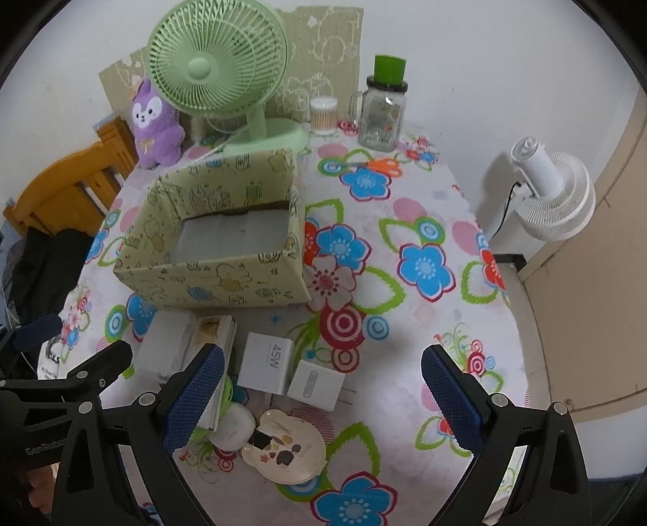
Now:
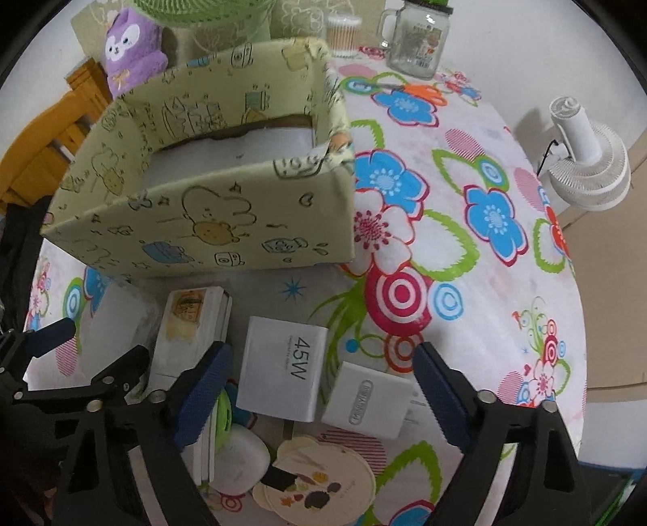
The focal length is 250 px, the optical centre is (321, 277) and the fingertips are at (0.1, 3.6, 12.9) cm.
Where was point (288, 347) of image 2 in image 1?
[269, 350]
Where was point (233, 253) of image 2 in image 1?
[239, 296]
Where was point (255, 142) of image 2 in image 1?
[253, 220]
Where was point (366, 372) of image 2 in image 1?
[314, 366]
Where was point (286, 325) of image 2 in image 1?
[268, 337]
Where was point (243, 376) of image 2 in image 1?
[242, 367]
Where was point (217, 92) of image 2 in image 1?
[227, 185]
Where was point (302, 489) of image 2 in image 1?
[275, 448]
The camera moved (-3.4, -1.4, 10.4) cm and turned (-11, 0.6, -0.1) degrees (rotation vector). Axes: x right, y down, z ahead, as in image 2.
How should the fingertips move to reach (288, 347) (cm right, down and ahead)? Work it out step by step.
Same point in image 1: (269, 350)
Lens distortion: small
Without the rotation = (269, 350) rotated by (11, -0.6, 0.1) degrees = (268, 300)
Shift in y = 300 - 347 = -47 px
Pixels from centre = 300 - 277 = 23 px
Depth = (focal length · move down - pixels from centre · move ahead) / shift = (250 · (-1.4) - 23 · 10.4) / (-47) = (-350 - 239.2) / (-47) = -589.2 / (-47) = 12.5 cm
Right of the camera ≈ -1.7 cm
Down from the camera ≈ 3.7 cm
From the fingertips = (right, down, depth) - fingertips = (-1.7, 3.7, 12.5) - (0.1, 3.6, 12.9) = (-1.8, 0.1, -0.4) cm
Between the fingers? yes
